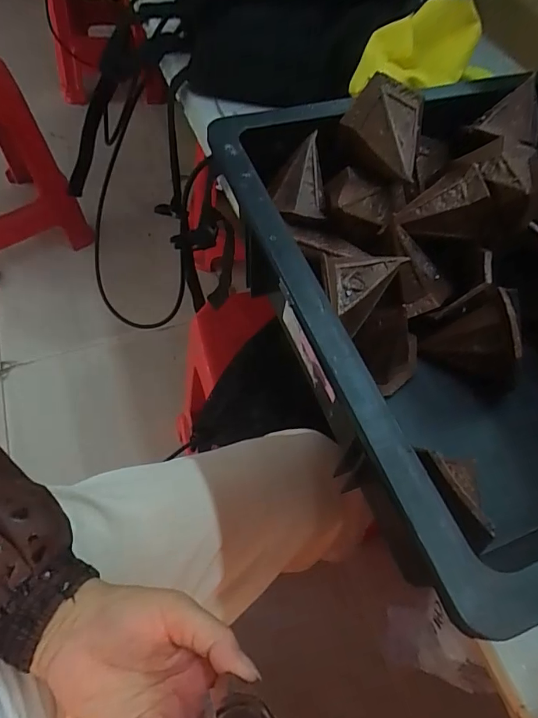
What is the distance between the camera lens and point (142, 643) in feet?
0.793

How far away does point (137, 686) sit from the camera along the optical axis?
0.249 m

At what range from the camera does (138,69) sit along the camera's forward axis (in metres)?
0.563

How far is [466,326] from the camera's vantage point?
0.954ft

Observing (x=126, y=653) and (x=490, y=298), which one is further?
(x=490, y=298)

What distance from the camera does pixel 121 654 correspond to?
0.799 ft

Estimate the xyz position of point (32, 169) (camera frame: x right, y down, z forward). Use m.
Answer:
(-0.627, -0.502, 1.187)

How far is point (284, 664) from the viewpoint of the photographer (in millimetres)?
832

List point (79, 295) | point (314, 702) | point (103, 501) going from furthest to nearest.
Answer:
1. point (79, 295)
2. point (314, 702)
3. point (103, 501)

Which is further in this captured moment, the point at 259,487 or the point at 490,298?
the point at 259,487

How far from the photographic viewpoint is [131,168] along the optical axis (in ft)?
4.855

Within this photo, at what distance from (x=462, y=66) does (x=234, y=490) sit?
43.6cm

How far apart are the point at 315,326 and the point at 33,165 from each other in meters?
1.249

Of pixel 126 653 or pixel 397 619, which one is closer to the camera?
pixel 126 653

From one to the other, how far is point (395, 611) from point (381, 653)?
0.247ft

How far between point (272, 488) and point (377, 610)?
64.8 cm

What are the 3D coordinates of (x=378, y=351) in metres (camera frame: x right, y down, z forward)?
(0.065, -0.005, 0.267)

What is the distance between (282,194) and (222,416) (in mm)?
319

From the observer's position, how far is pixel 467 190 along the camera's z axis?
0.940 ft

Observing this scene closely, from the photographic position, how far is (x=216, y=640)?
240mm

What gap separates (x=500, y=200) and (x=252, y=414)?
1.209 ft

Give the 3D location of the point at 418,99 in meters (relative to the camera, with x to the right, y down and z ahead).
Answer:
(0.107, -0.186, 0.321)

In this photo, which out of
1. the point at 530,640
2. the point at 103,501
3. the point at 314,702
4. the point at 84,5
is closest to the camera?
the point at 530,640
